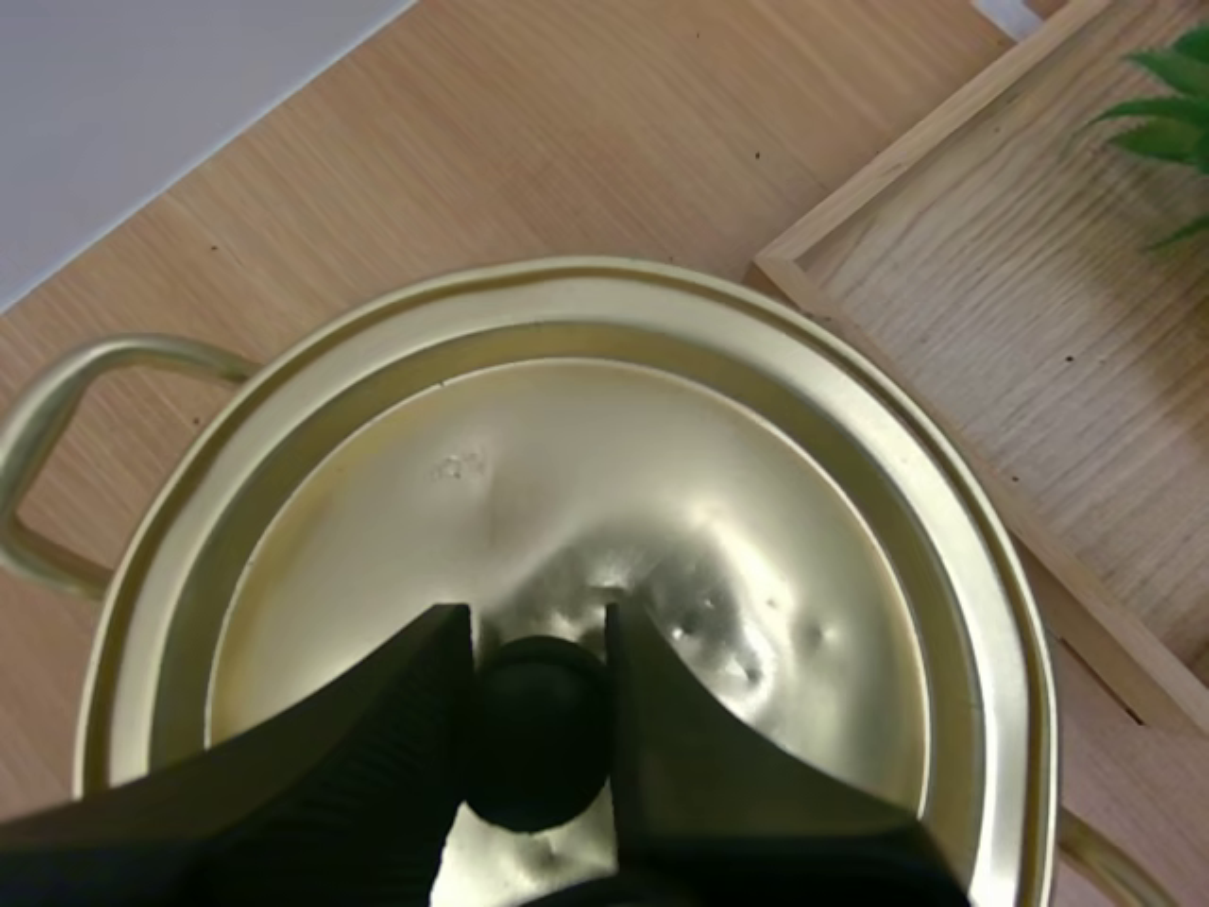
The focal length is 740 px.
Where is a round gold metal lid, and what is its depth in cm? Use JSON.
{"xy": [543, 443], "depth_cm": 14.2}
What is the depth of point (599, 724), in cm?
11.0
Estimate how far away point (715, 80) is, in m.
0.232
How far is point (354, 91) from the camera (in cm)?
23.6
